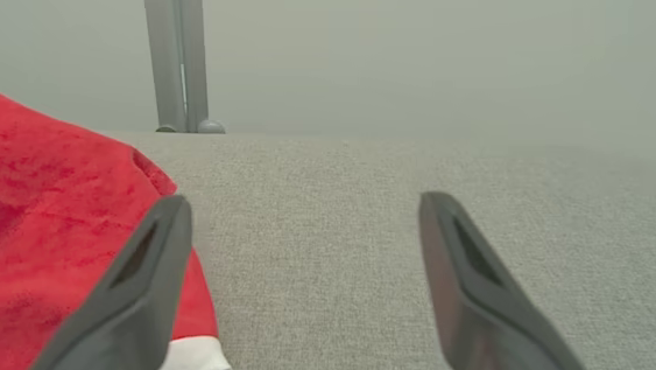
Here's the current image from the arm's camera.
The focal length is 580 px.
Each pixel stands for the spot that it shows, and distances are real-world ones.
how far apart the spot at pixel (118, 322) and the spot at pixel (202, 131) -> 72.3 centimeters
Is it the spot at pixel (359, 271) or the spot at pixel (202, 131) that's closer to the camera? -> The spot at pixel (359, 271)
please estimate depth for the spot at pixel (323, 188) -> 39.5 centimeters
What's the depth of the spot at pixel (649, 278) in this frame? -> 34.1 centimeters
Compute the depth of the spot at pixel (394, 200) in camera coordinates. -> 38.9 centimeters
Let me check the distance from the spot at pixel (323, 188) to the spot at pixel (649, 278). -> 20.0 centimeters
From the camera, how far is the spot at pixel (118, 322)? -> 8.0 centimeters
